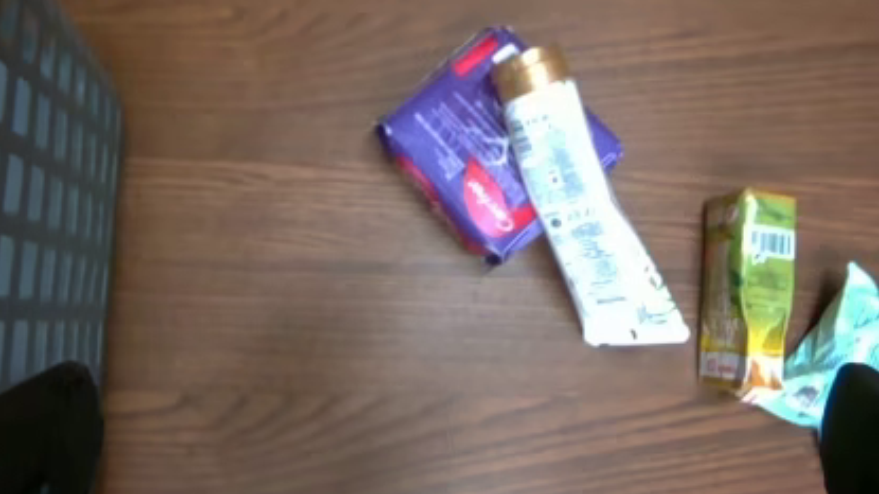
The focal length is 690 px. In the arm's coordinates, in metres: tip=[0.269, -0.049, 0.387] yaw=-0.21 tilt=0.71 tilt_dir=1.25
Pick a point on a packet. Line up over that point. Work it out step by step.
Packet: pixel (750, 217)
Going straight down, the gripper lands at: (388, 343)
Gap right in the picture ≈ 0.239 m
Gap up in the picture ≈ 0.086 m
Picture right, in the arm's axes = (cos(yaw), sin(yaw)) = (cos(-0.21), sin(-0.21)) = (0.978, -0.208)
Picture up, in the arm's axes = (-sin(yaw), cos(yaw)) = (0.208, 0.978)
Move = gap right × picture right + gap up × picture up = 0.239 × (0.978, -0.208) + 0.086 × (0.208, 0.978) = (0.252, 0.034) m
Goal = tip + move = (0.269, -0.049) + (0.252, 0.034) = (0.521, -0.015) m
Length of the move = √(0.252² + 0.034²) = 0.254 m
Lined up to begin with (within 0.02 m)? 0.254 ≥ 0.02, so no
